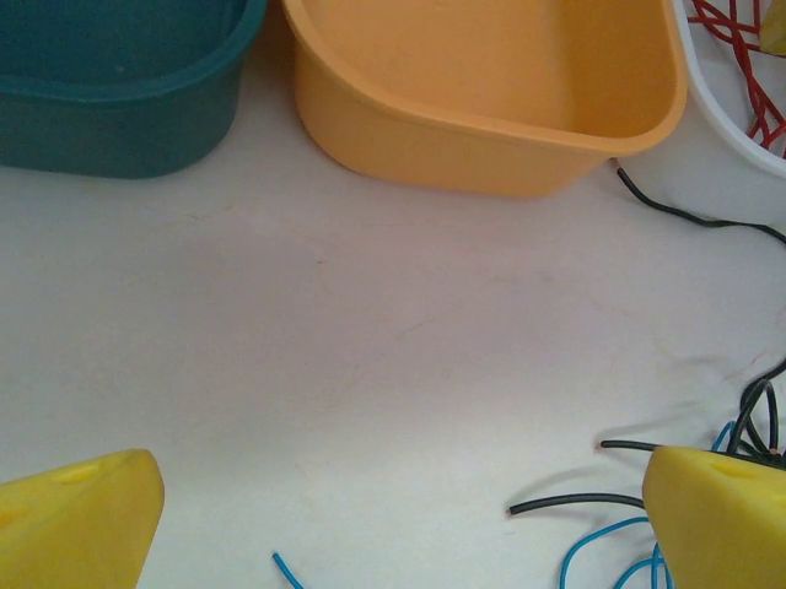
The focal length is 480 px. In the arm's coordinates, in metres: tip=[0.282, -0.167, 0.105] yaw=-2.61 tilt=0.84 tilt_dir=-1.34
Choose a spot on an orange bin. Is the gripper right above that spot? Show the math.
Orange bin: pixel (500, 97)
Going straight down, the gripper lands at: (324, 470)
Gap right in the image ≈ 0.083 m
Gap up in the image ≈ 0.180 m
Image right, in the arm's axes = (cos(yaw), sin(yaw)) = (cos(-2.61), sin(-2.61)) = (-0.862, -0.507)
Image up, in the arm's axes = (-sin(yaw), cos(yaw)) = (0.507, -0.862)
Move = gap right × image right + gap up × image up = 0.083 × (-0.862, -0.507) + 0.180 × (0.507, -0.862) = (0.020, -0.197) m
Target = tip + move = (0.282, -0.167) + (0.020, -0.197) = (0.302, -0.364) m
Distance to move = √(0.020² + (-0.197)²) = 0.198 m
Lined up (within 0.02 m)? 0.198 ≥ 0.02, so no
